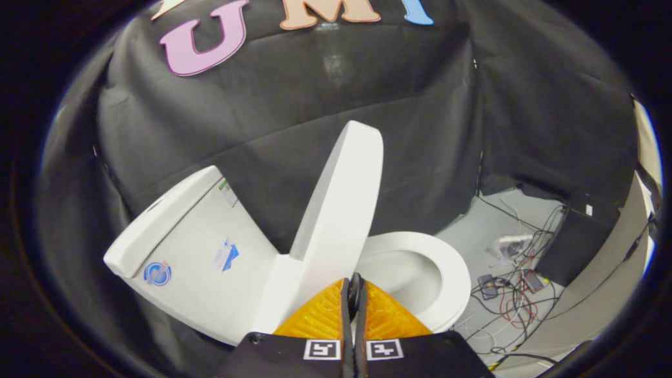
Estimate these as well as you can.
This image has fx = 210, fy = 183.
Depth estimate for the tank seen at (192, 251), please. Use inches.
11.3 in
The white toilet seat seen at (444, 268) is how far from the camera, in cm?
35.7 cm
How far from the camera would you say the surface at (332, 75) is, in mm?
582 mm
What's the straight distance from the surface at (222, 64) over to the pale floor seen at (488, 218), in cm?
139.3 cm
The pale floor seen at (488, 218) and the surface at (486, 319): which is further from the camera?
The pale floor seen at (488, 218)
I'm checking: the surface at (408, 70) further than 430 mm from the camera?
Yes
